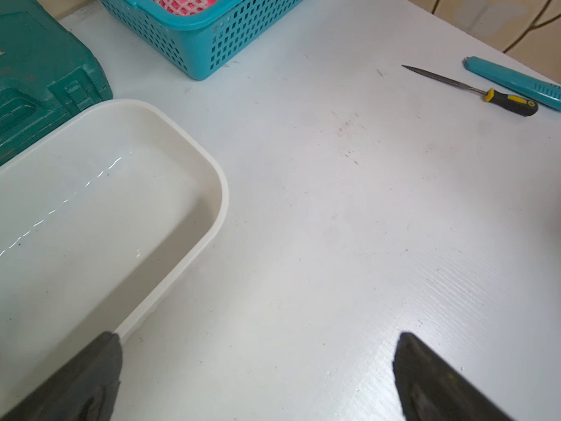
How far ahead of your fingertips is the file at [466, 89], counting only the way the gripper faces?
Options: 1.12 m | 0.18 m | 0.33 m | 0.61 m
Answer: 0.33 m
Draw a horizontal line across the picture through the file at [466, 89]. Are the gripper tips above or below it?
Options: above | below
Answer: below
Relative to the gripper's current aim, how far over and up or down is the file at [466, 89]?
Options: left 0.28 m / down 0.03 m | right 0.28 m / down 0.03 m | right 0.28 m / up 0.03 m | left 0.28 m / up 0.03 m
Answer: right 0.28 m / up 0.03 m
